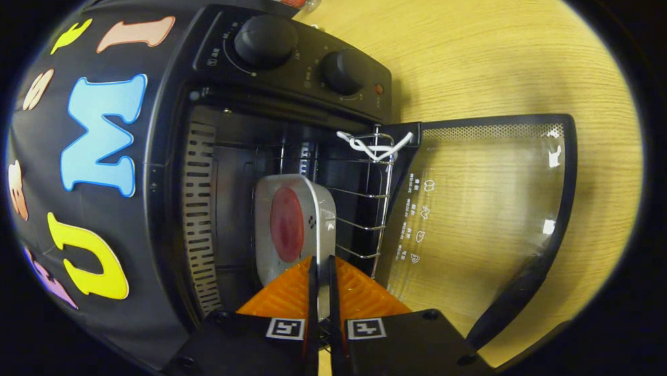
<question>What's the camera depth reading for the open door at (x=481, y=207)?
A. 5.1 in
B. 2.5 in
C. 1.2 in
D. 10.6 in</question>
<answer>A</answer>
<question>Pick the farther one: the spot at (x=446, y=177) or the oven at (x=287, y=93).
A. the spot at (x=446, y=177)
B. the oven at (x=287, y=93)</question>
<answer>A</answer>
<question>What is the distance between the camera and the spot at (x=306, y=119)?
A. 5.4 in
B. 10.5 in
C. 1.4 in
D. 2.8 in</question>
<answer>A</answer>
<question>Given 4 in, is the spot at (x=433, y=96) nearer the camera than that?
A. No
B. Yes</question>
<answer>A</answer>
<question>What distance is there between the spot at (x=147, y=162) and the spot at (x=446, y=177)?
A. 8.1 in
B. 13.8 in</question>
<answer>A</answer>
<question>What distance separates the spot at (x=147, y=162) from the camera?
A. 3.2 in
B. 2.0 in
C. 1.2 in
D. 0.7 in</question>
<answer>A</answer>
